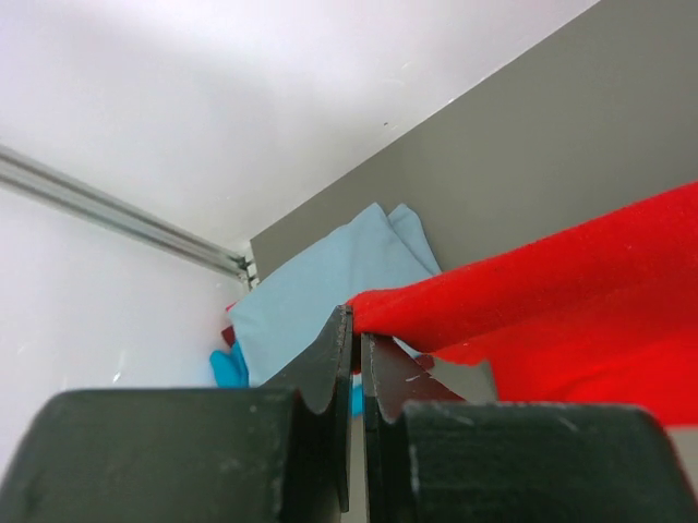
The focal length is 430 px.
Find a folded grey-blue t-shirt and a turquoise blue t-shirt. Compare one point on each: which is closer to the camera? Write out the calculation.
Folded grey-blue t-shirt: at (317, 288), depth: about 49.9 cm
Turquoise blue t-shirt: at (230, 369), depth: about 55.9 cm
Depths: 49.9 < 55.9
Closer: folded grey-blue t-shirt
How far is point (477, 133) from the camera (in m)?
0.554
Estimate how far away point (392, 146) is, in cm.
61.9
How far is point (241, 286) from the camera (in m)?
0.726
